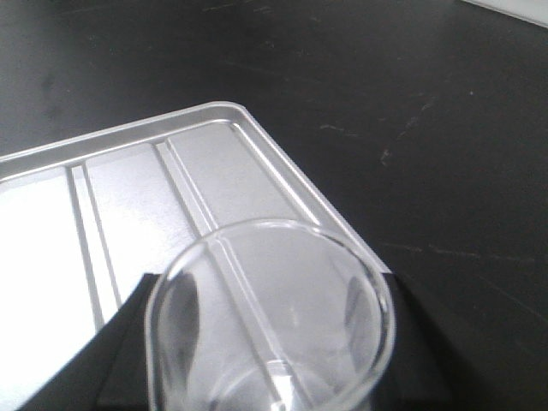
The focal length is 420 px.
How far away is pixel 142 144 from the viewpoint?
9.01 inches

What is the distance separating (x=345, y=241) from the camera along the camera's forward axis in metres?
0.173

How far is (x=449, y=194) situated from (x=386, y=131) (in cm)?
5.8

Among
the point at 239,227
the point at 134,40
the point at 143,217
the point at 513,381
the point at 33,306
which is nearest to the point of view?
the point at 513,381

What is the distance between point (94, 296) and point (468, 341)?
0.127m

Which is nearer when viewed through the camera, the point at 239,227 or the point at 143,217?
the point at 239,227

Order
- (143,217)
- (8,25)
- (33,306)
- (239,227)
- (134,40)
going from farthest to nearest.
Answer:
(8,25)
(134,40)
(143,217)
(33,306)
(239,227)

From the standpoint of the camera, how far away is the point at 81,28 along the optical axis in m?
0.370

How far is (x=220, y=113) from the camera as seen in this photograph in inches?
9.74

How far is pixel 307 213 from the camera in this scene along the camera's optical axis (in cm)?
18.9

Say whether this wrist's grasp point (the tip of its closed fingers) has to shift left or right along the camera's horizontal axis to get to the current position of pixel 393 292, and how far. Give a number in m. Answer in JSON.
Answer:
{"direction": "right", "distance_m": 0.030}

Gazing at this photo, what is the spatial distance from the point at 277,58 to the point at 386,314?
26.1 cm

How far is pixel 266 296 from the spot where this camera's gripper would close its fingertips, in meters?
0.025

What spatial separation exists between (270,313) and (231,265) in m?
0.021

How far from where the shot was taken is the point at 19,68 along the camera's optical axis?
0.307m

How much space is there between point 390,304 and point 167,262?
0.099 meters

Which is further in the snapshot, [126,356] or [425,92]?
[425,92]

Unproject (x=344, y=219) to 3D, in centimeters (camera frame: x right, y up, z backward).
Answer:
(3.1, -1.3, -18.6)

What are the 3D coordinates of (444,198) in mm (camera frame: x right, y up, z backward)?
(81, -3, -200)

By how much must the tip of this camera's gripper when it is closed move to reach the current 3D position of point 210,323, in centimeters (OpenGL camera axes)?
(-1.8, -0.8, -0.1)

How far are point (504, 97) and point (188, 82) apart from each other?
0.209m

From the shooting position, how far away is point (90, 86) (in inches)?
11.21

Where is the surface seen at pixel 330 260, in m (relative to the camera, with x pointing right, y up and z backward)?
(0.016, -0.019, -0.117)

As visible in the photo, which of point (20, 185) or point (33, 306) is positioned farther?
point (20, 185)

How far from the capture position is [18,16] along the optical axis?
396mm

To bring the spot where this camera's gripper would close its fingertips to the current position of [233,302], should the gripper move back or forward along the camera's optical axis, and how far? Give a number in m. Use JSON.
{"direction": "forward", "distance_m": 0.038}

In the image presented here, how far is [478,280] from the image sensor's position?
16.4 centimetres
